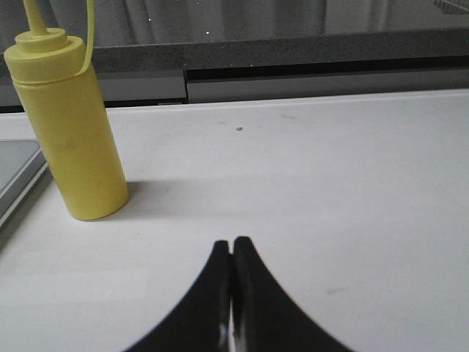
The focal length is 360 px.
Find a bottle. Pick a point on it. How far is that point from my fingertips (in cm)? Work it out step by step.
Where the fingertips would meet: at (241, 266), depth ≈ 11.7 cm
Bottle: at (69, 125), depth ≈ 29.4 cm
Forward = object depth − fingertip depth = 29.4 − 11.7 = 17.7 cm
Right of the fingertips ≈ -13.4 cm
Down from the fingertips ≈ -6.6 cm
Distance = √(forward² + right² + down²) = √(17.7² + (-13.4)² + (-6.6)²) = 23.2 cm
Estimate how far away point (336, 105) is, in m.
0.539
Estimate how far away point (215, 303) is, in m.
0.077
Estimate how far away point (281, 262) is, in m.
0.303
